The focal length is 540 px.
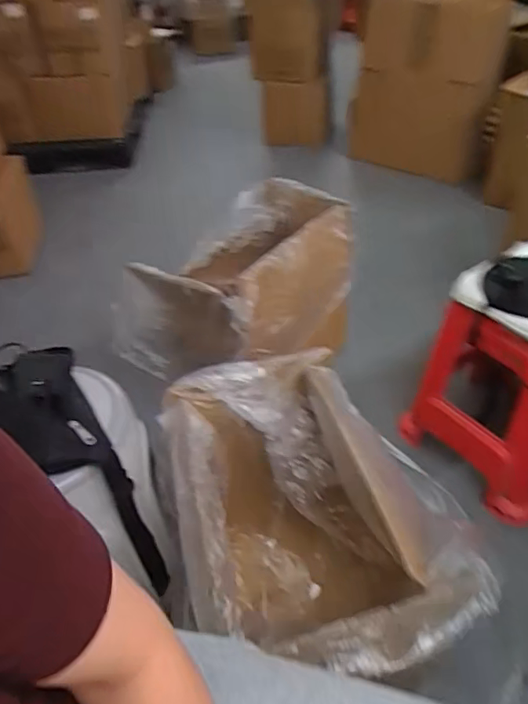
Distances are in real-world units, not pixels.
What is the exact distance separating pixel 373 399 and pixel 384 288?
573mm

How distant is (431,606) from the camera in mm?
611

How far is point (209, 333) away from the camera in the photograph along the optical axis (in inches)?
46.39

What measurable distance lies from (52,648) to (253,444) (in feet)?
2.596

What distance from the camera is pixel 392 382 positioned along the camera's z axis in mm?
1611

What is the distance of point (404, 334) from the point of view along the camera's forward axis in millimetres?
2024

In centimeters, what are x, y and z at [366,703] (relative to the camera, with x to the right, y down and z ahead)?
(8.1, 27.9, 42.3)

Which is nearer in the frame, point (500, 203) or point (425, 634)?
point (425, 634)

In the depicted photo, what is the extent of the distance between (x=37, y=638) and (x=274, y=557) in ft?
3.082

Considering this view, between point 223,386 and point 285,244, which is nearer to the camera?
point 223,386

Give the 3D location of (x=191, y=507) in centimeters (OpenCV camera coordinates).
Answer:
(-10.4, 22.2, 77.4)

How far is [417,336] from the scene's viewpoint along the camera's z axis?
6.580ft

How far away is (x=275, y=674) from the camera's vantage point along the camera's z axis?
1.399 feet

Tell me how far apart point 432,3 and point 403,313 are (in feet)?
4.215

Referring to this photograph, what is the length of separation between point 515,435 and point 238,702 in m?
0.850

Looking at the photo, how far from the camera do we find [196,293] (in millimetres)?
1168

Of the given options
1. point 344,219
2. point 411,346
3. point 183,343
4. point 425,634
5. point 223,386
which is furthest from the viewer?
point 411,346

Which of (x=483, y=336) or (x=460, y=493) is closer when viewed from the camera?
(x=483, y=336)

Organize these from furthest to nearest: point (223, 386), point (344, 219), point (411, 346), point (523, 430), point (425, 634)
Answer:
point (411, 346), point (344, 219), point (523, 430), point (223, 386), point (425, 634)

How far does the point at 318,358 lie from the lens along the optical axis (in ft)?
3.122

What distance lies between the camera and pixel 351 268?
1.453 metres

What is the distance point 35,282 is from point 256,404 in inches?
53.80

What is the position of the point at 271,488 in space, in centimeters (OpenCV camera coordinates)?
(1.6, 27.0, 106.6)
